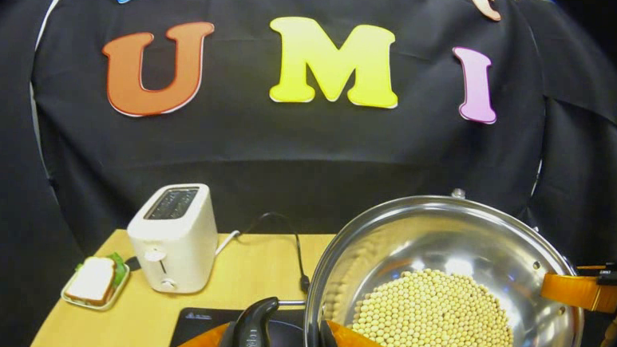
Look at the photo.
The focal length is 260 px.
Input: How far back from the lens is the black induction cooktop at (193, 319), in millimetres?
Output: 286mm.
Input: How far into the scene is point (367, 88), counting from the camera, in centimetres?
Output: 64.7cm.
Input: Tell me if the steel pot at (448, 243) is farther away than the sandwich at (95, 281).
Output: No.
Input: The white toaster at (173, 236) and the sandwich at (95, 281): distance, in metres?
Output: 0.217m.
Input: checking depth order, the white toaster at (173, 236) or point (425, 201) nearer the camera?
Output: Point (425, 201).
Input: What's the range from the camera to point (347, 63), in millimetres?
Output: 619mm.
